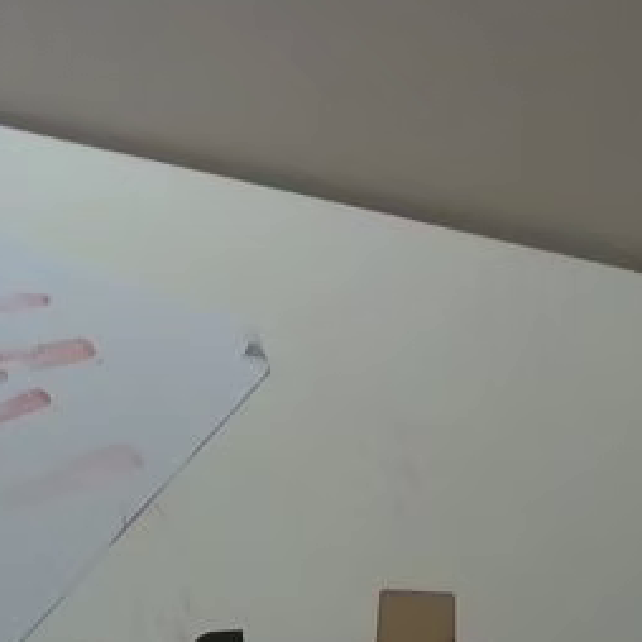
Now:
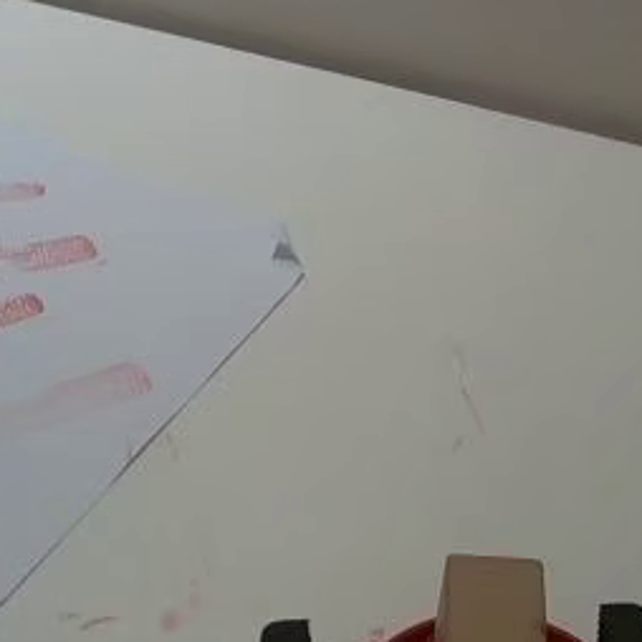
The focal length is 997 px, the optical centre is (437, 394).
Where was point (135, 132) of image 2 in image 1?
[125, 249]
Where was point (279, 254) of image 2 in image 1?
[249, 352]
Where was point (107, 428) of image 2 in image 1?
[105, 499]
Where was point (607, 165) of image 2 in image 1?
[531, 271]
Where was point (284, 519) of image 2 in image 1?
[254, 571]
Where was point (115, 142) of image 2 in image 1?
[108, 258]
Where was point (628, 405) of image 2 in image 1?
[542, 474]
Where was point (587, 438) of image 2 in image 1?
[508, 502]
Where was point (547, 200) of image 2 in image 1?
[478, 302]
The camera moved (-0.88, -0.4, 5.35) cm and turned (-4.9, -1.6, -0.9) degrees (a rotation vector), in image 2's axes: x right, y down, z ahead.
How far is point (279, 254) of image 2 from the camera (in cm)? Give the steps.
Match in image 1: (249, 352)
Lens distortion: small
Corrected for the turn = (249, 352) rotated by (4.9, 1.6, 0.9) degrees = (278, 264)
Disparity in y = 264 - 254 = 10 px
Pixels from centre = 264 - 394 = -130 px
Depth = (focal length * move down - pixels from centre * move ahead) / disparity = (997 * (-0.4) - (-130) * 5.35) / 10 = (-398.8 - (-695.5)) / 10 = 296.7 / 10 = 29.7 cm
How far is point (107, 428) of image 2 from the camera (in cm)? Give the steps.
Match in image 1: (105, 499)
Lens distortion: small
Corrected for the turn = (105, 499) rotated by (4.9, 1.6, 0.9) degrees = (136, 408)
Disparity in x = 136 - 107 = 29 px
Pixels from centre = 136 - 437 = -301 px
Depth = (focal length * move right - pixels from centre * move ahead) / disparity = (997 * (-0.88) - (-301) * 5.35) / 29 = (-877.36 - (-1610.35)) / 29 = 732.99 / 29 = 25.3 cm
